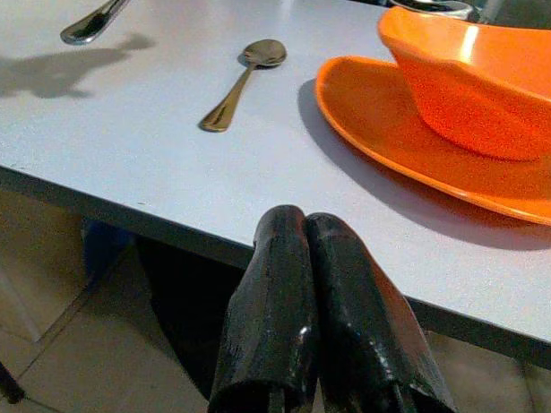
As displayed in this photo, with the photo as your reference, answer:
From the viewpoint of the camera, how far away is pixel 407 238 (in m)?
0.178

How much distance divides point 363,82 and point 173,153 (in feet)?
0.589

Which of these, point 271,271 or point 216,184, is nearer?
point 271,271

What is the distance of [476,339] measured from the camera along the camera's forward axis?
150 millimetres

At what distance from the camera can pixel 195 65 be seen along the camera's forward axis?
0.317 m

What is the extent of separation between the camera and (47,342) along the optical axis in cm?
82.0

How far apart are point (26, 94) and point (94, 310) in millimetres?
775

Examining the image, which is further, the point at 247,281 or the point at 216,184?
the point at 216,184

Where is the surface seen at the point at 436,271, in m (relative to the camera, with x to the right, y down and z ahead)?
(0.072, 0.029, 0.163)

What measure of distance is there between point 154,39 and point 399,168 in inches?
11.36

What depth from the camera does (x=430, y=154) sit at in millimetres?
234

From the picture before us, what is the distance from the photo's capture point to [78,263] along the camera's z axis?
2.817ft

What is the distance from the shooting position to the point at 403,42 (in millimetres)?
210

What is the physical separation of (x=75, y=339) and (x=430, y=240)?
892 mm

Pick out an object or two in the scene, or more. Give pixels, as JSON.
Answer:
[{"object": "orange bowl", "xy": [489, 75]}]

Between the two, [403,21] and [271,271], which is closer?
[271,271]

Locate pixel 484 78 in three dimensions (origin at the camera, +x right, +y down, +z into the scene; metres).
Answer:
(0.100, -0.061, 0.172)

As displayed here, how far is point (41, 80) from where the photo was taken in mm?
261
